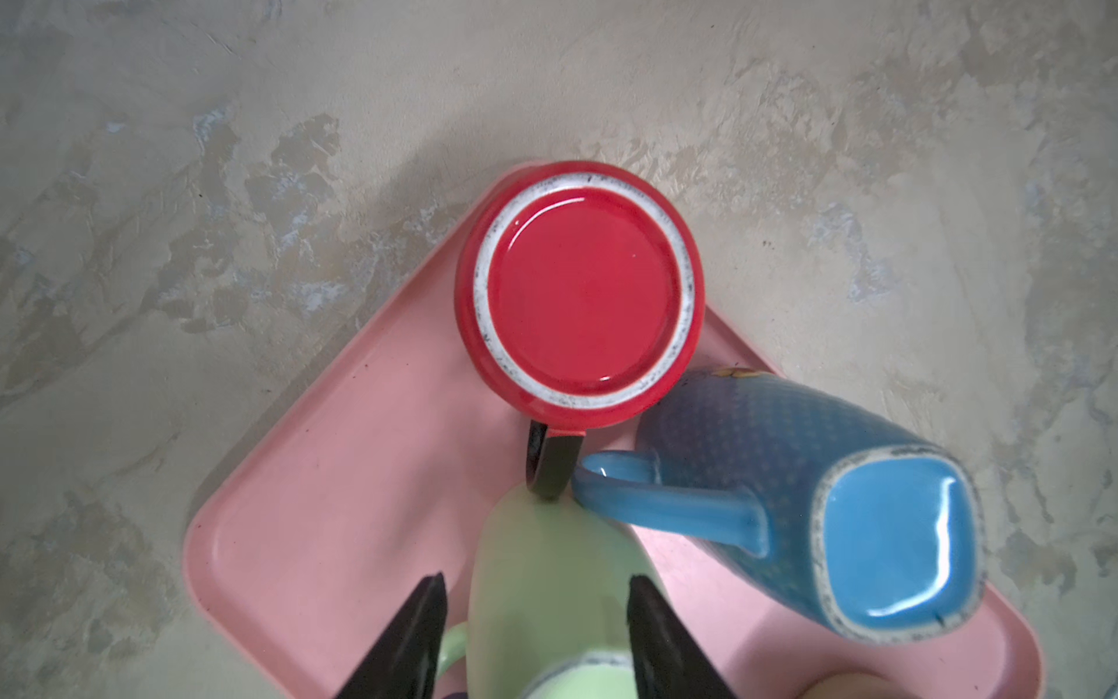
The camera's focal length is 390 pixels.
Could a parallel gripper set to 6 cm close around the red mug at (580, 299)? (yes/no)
No.
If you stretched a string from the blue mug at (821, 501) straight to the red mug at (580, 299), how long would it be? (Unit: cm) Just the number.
8.4
